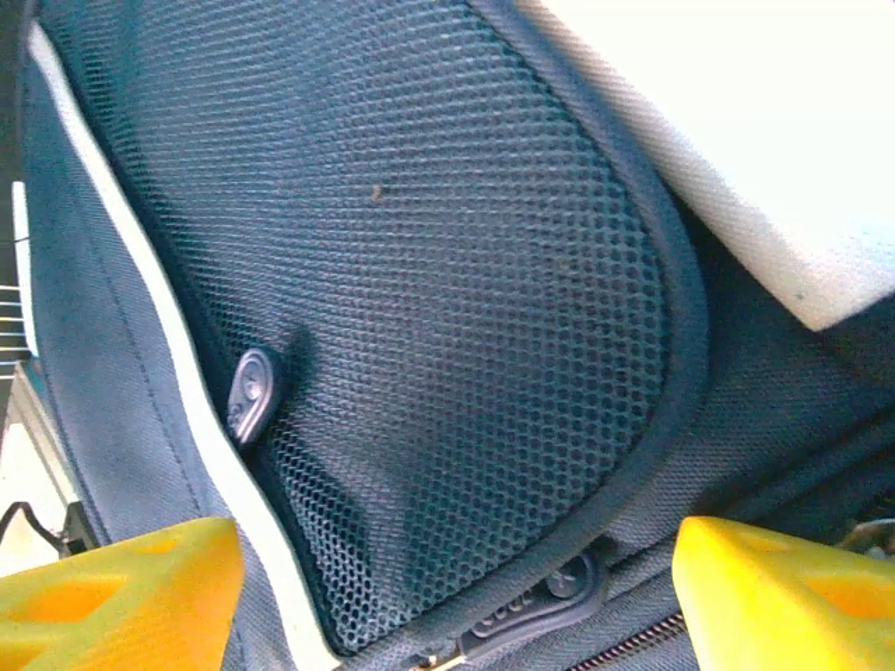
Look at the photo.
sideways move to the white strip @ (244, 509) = 4.6 cm to the left.
